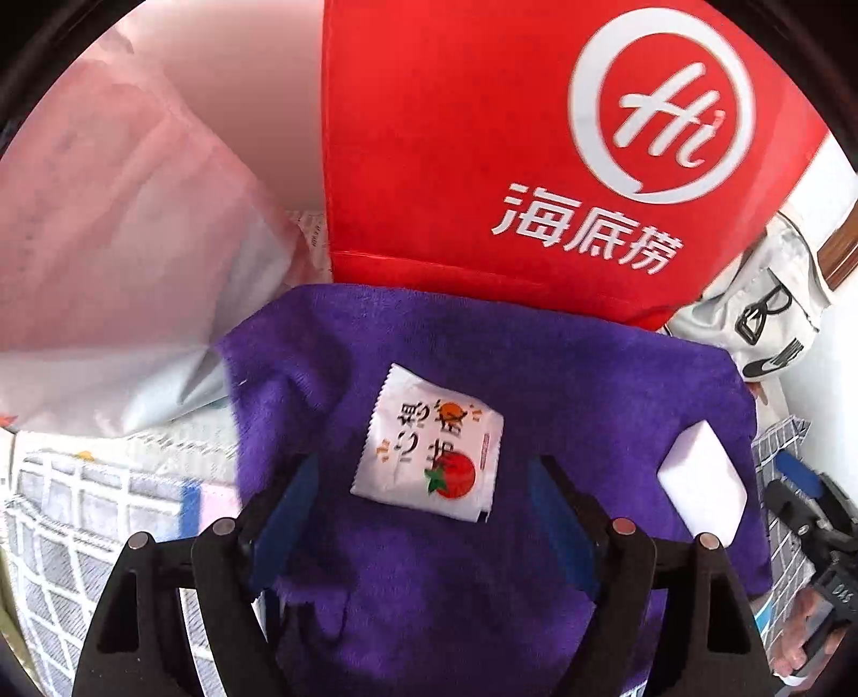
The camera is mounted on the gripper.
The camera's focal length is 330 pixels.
The span of the white sachet @ (434, 445) from edge to edge is 6.2 centimetres.
In this photo, of the red paper bag @ (456, 160) and the purple towel @ (482, 562), the one closer to the camera is the red paper bag.
